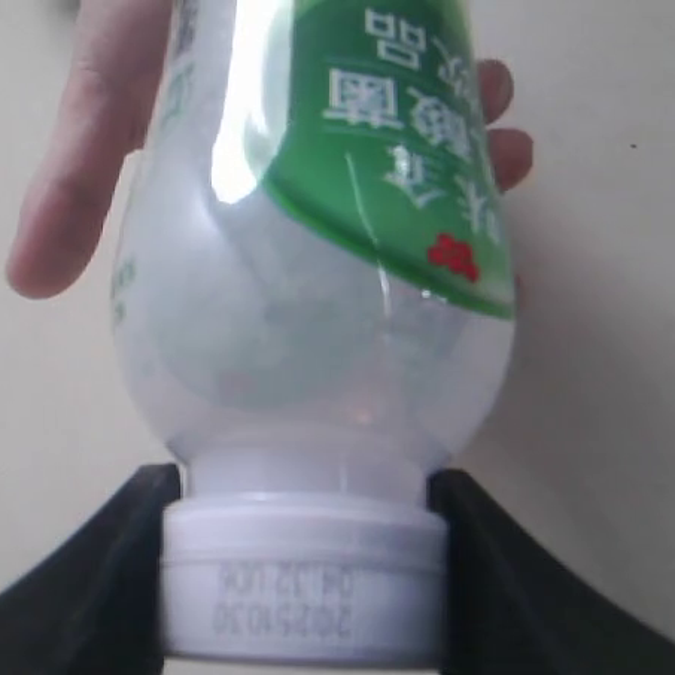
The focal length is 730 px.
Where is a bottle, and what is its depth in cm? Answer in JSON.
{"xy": [313, 283], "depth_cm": 9.0}
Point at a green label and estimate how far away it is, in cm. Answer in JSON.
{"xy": [380, 164], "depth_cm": 9.4}
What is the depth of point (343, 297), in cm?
9.0
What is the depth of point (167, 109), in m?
0.109
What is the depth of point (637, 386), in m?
0.211
